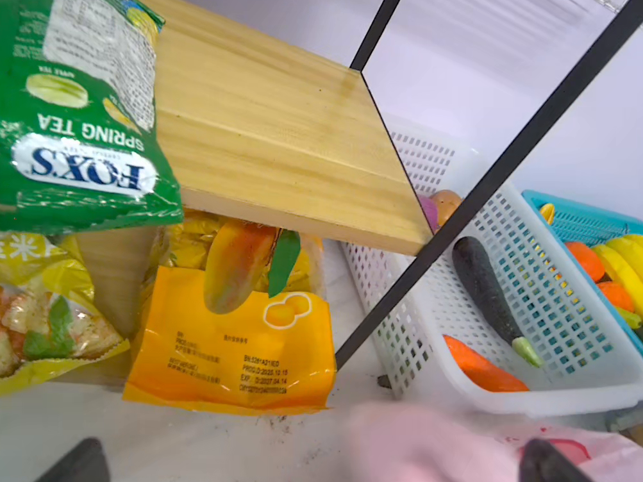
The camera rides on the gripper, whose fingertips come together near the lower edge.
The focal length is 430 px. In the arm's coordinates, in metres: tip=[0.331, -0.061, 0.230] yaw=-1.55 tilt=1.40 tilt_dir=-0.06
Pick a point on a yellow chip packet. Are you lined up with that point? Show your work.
Yellow chip packet: at (246, 359)
Where the gripper would land if lowered vertically: below the image
Error right in the image ≈ 0.020 m
Error up in the image ≈ 0.127 m
Image right, in the arm's axes = (cos(yaw), sin(yaw)) = (cos(-1.55), sin(-1.55)) = (0.021, -1.000)
Image up, in the arm's axes = (-sin(yaw), cos(yaw)) = (1.000, 0.021)
Move = error right · image right + error up · image up = 0.020 · (0.021, -1.000) + 0.127 · (1.000, 0.021) = (0.127, -0.017) m
New position = tip + move = (0.331, -0.061) + (0.127, -0.017) = (0.458, -0.078) m
Length of the move = √(0.127² + (-0.017)²) = 0.128 m
Lined up (within 0.02 m)? 0.128 ≥ 0.02, so no
